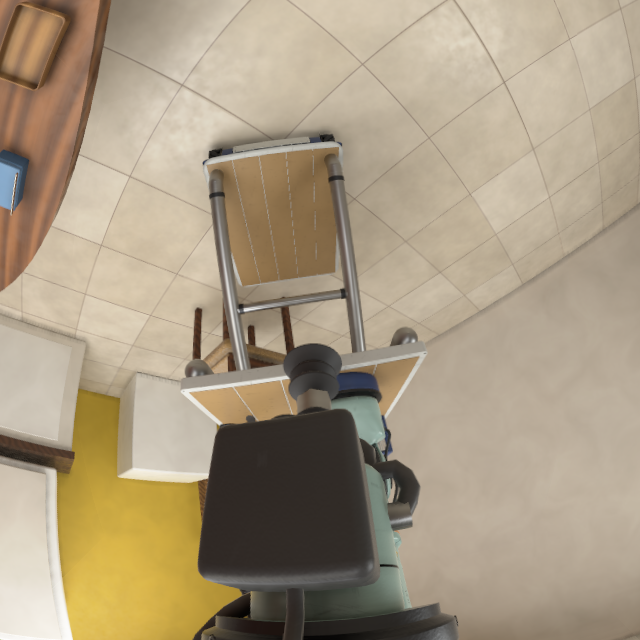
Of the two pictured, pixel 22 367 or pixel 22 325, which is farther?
pixel 22 325

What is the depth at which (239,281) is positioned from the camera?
1545 millimetres

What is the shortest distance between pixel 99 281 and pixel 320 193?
1.32 m

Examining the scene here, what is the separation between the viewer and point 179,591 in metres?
2.10

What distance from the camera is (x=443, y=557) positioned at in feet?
6.69

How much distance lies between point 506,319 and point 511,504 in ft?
4.93

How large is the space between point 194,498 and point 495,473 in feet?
9.54

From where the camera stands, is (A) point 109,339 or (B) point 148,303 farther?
(A) point 109,339

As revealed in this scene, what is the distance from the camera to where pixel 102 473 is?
2296 millimetres

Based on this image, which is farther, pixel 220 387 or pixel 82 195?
pixel 82 195

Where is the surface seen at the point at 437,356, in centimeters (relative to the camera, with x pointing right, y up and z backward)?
(106.2, -33.0, -273.9)

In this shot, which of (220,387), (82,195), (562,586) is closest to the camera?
(220,387)

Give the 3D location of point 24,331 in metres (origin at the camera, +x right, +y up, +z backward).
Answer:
(-2.064, -0.080, -1.550)

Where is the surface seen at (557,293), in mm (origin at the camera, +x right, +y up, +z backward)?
(1901, 212, -2057)

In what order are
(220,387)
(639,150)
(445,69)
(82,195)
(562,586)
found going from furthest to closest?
(562,586)
(639,150)
(82,195)
(445,69)
(220,387)

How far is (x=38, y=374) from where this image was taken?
152.3 cm

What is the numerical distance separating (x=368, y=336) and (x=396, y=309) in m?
0.38

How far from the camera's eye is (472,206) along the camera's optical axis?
153.3 centimetres

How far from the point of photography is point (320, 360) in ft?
0.41

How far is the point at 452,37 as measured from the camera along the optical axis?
774 mm

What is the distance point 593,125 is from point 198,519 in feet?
14.87

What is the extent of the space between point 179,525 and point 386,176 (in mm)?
3459

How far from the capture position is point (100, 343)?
1983 mm
